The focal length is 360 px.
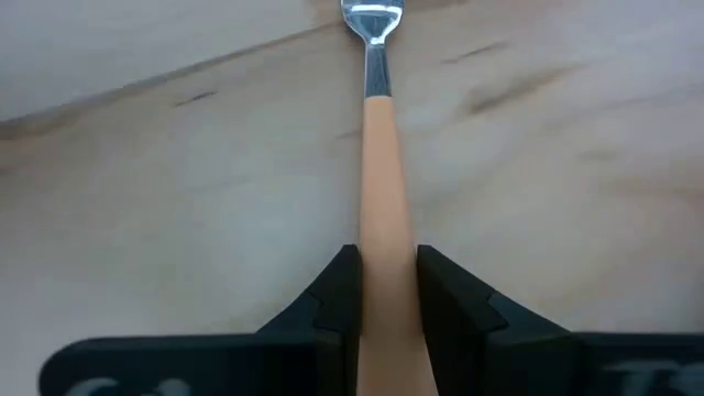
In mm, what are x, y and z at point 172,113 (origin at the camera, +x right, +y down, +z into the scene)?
(-65, -31, 126)

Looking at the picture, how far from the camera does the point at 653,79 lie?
14.9cm

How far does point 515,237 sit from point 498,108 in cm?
5.1

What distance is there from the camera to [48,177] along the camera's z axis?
4.63 inches

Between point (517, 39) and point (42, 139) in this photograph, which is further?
point (517, 39)

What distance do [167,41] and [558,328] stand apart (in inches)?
5.96

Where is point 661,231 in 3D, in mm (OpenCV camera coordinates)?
(116, 11, 133)

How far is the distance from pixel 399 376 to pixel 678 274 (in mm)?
116

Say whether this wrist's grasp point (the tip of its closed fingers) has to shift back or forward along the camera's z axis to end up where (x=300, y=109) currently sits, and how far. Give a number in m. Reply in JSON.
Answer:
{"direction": "forward", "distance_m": 0.022}

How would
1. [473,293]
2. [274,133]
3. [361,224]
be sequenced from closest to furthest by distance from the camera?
[473,293] < [361,224] < [274,133]

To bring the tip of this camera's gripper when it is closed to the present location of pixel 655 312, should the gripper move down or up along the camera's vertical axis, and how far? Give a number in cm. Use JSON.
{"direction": "down", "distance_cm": 2.1}

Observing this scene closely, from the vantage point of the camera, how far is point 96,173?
0.391ft

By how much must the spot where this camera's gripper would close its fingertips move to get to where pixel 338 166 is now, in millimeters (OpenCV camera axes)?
(-16, -32, 18)

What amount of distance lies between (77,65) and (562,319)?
0.19 meters

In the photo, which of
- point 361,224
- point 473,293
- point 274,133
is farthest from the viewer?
point 274,133

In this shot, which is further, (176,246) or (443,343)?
(176,246)

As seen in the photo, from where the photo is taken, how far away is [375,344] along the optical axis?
0.304 feet

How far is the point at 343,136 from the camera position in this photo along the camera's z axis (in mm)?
130

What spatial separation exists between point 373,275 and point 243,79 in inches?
3.41

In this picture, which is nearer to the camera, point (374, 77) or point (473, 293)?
point (473, 293)

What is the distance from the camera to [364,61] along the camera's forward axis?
0.14 meters

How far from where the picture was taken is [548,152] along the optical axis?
136mm

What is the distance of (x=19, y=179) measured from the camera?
117mm

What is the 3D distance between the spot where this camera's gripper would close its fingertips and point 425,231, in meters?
0.02

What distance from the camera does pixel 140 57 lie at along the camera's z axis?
13.0 cm

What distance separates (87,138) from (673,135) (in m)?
0.22

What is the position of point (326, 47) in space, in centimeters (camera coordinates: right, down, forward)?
(-1.1, -6.0, 13.8)
